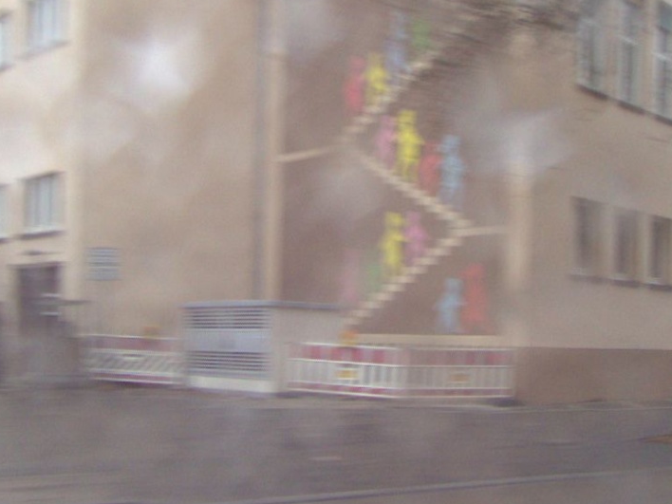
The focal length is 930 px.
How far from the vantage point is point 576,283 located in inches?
786

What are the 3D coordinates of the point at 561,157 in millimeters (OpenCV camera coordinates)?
(4517, -1816, 19637)

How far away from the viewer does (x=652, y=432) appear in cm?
1325

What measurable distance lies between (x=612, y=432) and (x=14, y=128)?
49.7 ft

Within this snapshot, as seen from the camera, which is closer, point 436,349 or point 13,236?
point 436,349

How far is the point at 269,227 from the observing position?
76.8 ft

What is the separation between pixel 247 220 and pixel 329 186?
269 centimetres

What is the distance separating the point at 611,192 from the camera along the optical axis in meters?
21.2

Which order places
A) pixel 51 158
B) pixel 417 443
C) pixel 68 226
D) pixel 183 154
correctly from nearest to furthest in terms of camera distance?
pixel 417 443 → pixel 68 226 → pixel 51 158 → pixel 183 154

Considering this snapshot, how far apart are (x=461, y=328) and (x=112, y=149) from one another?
28.1ft

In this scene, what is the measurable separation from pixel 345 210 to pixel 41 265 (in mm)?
6897

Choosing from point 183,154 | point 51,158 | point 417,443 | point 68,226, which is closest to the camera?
point 417,443

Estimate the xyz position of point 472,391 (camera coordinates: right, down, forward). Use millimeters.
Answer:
(2559, 2538, 17764)

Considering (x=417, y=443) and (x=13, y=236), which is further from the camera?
(x=13, y=236)

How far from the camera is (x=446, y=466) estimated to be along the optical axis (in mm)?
17424

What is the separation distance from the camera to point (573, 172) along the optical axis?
2000 centimetres

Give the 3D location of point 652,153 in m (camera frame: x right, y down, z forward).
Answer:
(7.29, -2.16, 22.66)

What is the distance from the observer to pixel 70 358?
19305 millimetres

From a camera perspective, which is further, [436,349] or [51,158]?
[51,158]

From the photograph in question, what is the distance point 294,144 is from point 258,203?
5.76ft

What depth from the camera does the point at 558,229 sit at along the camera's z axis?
19.5 meters

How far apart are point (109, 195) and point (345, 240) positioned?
5.44 m

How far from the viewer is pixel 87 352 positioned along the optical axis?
19.3 meters
